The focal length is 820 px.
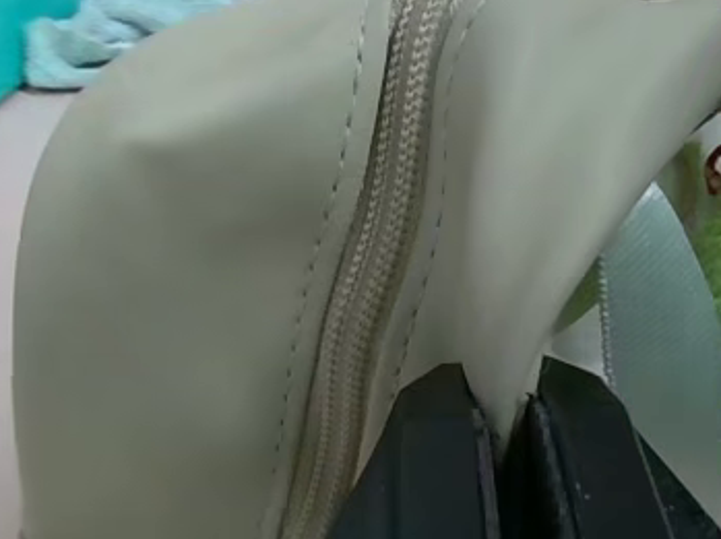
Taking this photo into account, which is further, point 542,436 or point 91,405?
point 91,405

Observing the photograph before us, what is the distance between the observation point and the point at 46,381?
4.75 inches

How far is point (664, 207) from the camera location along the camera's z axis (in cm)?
11.1

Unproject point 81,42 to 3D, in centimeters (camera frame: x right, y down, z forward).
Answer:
(-17.5, -14.2, 53.7)

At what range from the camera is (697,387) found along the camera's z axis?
116mm

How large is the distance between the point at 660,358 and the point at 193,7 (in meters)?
0.552

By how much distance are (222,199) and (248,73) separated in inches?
0.69

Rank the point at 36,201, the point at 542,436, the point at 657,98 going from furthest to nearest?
the point at 36,201
the point at 657,98
the point at 542,436

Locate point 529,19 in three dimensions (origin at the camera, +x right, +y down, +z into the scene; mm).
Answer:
(21, -30, 101)

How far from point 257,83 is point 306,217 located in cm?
1.9

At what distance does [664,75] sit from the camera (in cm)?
9.9

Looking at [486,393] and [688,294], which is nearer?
[486,393]

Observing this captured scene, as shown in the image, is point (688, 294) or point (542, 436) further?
point (688, 294)

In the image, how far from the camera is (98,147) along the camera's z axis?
0.113m

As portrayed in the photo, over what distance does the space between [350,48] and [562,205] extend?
3.7 centimetres

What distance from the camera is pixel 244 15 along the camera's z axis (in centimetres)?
12.2

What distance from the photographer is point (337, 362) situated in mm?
110

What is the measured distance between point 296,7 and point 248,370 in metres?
0.052

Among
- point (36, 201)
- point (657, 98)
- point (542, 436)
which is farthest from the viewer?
point (36, 201)

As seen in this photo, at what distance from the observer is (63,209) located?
0.116m

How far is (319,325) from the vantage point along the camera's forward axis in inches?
4.33

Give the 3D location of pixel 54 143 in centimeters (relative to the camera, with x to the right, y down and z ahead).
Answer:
(-4.3, -1.8, 12.1)

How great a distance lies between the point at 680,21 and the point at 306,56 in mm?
49
